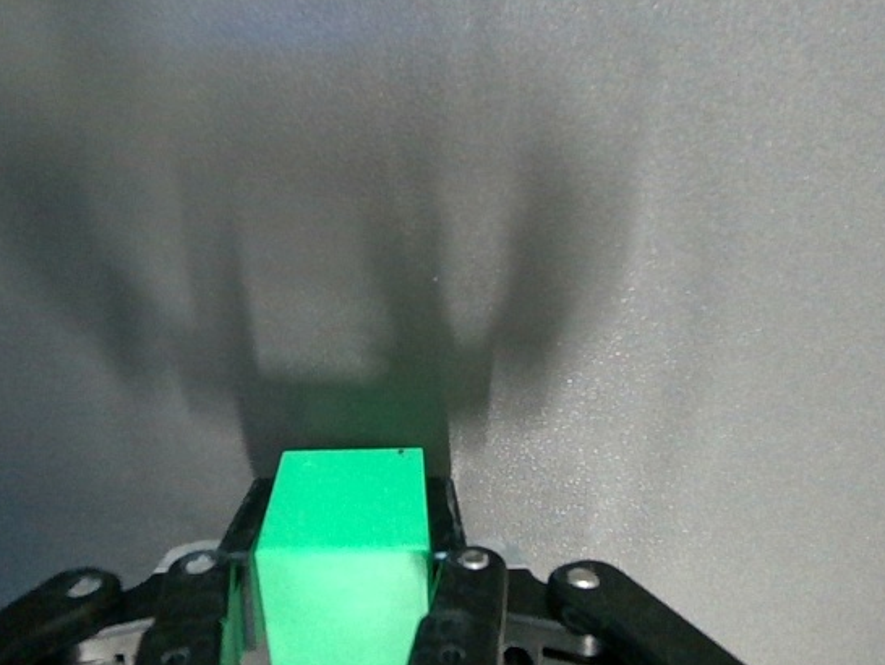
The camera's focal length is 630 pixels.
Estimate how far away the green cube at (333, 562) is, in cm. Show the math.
Real size ≈ 3.3 cm
Opposite edges: (255, 562), (430, 562)
Size in the image = 430 - 255 = 175 px
Depth = focal length * real size / size in the image = 630 * 3.3 / 175 = 11.9 cm
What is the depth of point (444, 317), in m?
0.139
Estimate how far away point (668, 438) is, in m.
0.144
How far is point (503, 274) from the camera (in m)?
0.134
